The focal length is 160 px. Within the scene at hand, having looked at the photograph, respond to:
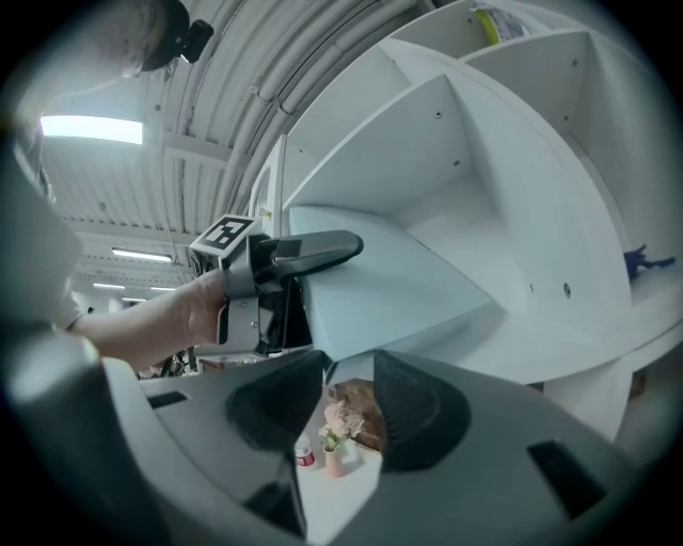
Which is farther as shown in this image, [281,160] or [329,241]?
[281,160]

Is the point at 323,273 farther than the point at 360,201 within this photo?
No

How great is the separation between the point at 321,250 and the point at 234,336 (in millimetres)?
105

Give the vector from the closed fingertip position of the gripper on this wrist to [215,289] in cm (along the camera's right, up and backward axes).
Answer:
(-11.4, 3.6, -2.0)

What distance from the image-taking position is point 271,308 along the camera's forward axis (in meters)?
0.15

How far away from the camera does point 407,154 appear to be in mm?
234

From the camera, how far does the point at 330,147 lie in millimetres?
487

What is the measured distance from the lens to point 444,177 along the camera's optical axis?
0.29 metres

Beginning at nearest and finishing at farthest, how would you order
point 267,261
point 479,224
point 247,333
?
point 247,333, point 267,261, point 479,224

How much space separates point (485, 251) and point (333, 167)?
328mm

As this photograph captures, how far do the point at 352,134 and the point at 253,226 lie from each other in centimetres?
19.7

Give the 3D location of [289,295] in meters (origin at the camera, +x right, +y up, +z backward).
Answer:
(-0.060, -0.027, -0.169)

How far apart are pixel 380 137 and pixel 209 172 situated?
2.17 meters

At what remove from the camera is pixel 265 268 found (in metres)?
0.14

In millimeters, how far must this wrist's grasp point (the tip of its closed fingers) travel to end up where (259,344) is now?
64

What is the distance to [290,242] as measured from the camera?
0.14 metres

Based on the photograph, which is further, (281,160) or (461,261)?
(281,160)

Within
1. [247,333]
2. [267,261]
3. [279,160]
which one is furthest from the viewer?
[279,160]

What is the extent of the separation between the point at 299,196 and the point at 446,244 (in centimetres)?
33.0

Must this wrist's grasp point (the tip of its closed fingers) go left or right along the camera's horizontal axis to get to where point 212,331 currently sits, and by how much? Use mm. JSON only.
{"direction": "left", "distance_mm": 119}

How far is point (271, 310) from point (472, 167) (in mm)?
440

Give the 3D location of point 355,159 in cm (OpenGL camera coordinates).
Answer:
(1.9, 18.9, -24.0)

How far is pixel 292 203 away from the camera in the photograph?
0.33 metres

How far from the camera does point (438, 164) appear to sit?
0.841ft

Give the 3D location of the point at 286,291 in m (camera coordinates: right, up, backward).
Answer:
(-0.061, -0.022, -0.165)

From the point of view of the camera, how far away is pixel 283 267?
5.51 inches

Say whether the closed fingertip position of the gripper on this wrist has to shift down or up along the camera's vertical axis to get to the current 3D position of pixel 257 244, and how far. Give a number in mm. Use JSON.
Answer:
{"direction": "up", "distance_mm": 79}
